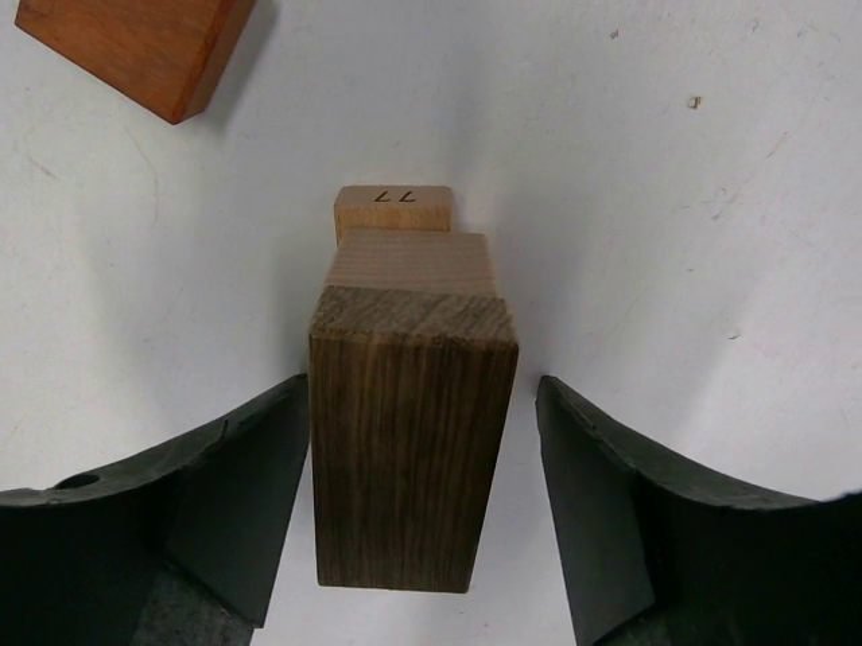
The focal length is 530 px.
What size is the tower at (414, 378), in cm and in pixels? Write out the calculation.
Physical size ≈ 8.3 cm
Edges: (414, 186), (414, 590)
Size in the image = 590 - 186 = 404 px
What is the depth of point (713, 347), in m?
0.144
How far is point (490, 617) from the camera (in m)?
0.212
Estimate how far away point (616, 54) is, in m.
0.107
